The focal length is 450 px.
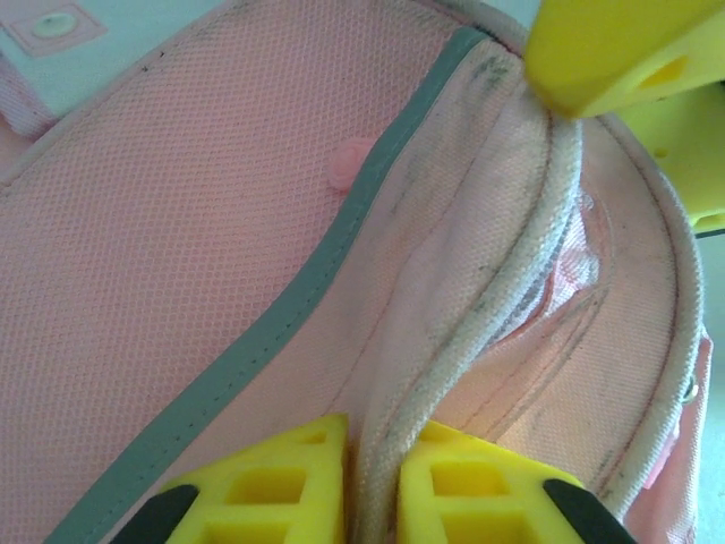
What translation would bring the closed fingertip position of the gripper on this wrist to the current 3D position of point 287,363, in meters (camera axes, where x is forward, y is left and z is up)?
(0.017, 0.021, 0.011)

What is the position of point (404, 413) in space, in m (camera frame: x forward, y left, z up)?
(0.070, -0.007, -0.023)

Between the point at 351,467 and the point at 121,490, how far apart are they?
0.229 ft

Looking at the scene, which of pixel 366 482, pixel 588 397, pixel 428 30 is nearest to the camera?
pixel 366 482

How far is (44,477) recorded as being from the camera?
11.7cm

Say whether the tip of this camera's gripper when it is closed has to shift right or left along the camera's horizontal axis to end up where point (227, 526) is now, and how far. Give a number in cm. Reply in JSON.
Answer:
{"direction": "left", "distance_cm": 2.0}

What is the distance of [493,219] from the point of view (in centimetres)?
7.8

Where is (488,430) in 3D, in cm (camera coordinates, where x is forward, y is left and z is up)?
(8.9, -2.5, -3.2)

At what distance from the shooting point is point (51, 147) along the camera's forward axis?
13.6cm

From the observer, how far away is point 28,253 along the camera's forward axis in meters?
0.132

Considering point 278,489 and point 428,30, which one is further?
point 428,30

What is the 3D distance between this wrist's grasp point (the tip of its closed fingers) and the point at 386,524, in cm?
2.6

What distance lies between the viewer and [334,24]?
12.9 centimetres

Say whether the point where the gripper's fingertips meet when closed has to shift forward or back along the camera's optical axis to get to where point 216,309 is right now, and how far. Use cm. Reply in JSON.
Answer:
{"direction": "forward", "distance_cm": 2.7}

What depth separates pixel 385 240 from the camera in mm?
105

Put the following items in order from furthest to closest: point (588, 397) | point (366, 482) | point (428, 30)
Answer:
1. point (428, 30)
2. point (588, 397)
3. point (366, 482)

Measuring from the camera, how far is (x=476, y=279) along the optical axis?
0.251 feet

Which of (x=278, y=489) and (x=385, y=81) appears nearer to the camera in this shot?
(x=278, y=489)

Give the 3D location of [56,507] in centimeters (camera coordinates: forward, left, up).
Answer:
(11.6, 8.1, -6.2)

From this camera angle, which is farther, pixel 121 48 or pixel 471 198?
pixel 121 48

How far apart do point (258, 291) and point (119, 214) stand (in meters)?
0.049

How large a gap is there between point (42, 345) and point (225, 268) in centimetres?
5.8

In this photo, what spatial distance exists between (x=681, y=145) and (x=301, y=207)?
3.92 inches

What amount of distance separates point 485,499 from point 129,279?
110 mm

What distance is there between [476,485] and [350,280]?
2.15 inches

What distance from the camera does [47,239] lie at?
0.433ft

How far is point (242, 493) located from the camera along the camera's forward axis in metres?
0.070
